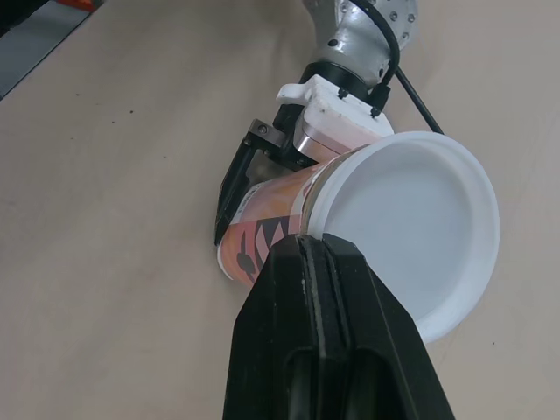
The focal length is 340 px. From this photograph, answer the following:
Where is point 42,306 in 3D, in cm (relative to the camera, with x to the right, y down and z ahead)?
(-13.5, 5.3, 19.1)

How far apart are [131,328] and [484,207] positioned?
19.8 cm

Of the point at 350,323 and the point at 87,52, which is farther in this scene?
the point at 87,52

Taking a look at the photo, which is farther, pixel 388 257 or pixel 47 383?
pixel 47 383

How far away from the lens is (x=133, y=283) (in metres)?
0.208

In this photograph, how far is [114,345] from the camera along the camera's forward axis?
202mm

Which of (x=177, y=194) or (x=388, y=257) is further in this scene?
(x=177, y=194)

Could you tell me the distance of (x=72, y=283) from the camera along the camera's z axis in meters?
0.197

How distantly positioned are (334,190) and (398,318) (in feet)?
0.129

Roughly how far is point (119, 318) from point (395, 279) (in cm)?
16.7

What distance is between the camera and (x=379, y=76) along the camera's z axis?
0.218m

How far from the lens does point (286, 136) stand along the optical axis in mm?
199

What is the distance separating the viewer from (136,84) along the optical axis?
219 millimetres

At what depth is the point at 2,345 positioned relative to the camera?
18.3cm

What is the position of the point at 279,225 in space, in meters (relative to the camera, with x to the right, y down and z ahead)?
(-0.001, 0.004, 0.123)

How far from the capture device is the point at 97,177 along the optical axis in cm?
20.7

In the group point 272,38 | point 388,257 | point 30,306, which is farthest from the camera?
point 272,38

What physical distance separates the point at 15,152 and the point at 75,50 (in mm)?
73

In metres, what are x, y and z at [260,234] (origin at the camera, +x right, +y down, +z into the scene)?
(-0.009, 0.009, 0.147)

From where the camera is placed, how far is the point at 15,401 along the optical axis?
0.184m

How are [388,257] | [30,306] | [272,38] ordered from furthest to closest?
[272,38] → [30,306] → [388,257]

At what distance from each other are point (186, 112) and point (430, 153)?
173 millimetres

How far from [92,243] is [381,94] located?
7.98 inches
